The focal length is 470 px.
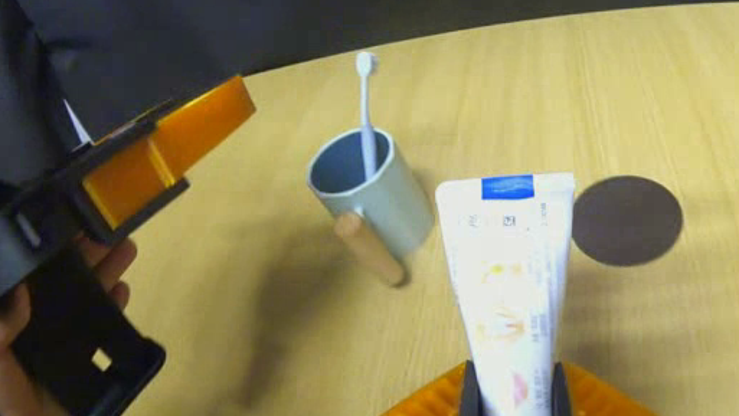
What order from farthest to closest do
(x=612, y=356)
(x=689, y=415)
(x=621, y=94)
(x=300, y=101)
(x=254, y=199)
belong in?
1. (x=300, y=101)
2. (x=254, y=199)
3. (x=621, y=94)
4. (x=612, y=356)
5. (x=689, y=415)

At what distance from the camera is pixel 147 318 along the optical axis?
0.46 m

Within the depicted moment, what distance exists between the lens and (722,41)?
1.245 feet

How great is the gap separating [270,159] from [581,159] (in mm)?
364

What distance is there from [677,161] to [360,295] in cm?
28.7

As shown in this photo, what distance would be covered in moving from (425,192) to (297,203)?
0.471ft

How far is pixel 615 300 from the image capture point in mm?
266

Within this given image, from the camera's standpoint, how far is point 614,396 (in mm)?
112

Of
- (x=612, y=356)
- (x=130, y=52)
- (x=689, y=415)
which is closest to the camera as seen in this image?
(x=689, y=415)

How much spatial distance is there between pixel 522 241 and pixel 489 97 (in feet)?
1.31

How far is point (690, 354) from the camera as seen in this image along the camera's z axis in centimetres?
21.7

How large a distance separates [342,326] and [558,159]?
239 mm

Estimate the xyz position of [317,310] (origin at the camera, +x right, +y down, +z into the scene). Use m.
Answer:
(-0.045, 0.093, 0.367)

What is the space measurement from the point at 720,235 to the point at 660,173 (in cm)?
8.2

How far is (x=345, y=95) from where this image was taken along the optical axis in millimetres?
595

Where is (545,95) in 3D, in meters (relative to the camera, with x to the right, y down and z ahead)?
(0.178, -0.132, 0.437)

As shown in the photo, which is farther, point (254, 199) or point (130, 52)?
point (130, 52)

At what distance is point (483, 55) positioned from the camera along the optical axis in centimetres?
53.7

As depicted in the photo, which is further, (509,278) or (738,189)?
(738,189)

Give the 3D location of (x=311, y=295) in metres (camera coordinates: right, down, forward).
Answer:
(-0.051, 0.082, 0.381)

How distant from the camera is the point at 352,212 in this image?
306mm

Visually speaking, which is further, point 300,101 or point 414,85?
point 300,101

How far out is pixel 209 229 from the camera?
512 millimetres
